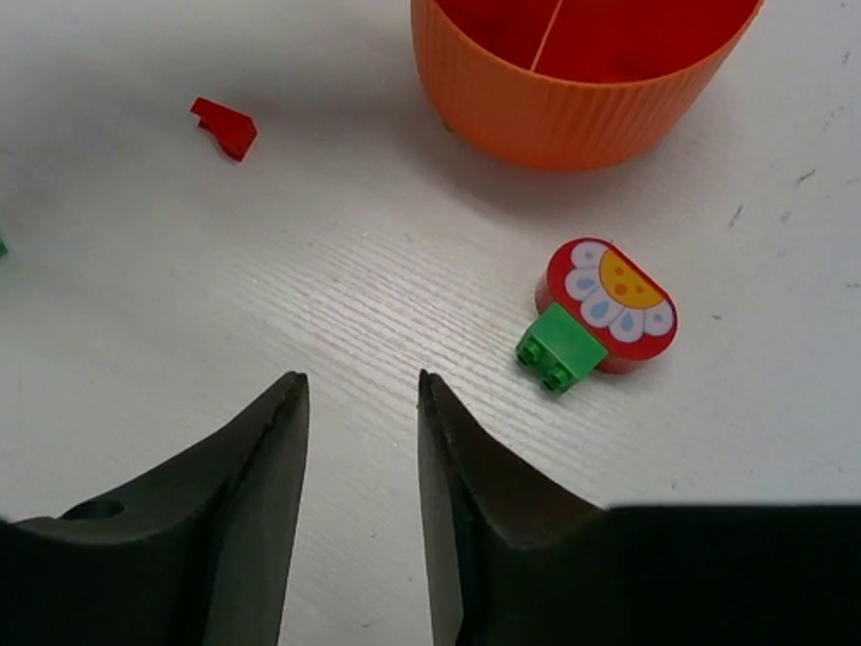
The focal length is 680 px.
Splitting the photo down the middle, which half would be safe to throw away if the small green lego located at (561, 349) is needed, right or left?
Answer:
Left
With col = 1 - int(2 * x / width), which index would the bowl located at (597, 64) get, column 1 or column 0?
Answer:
Column 0
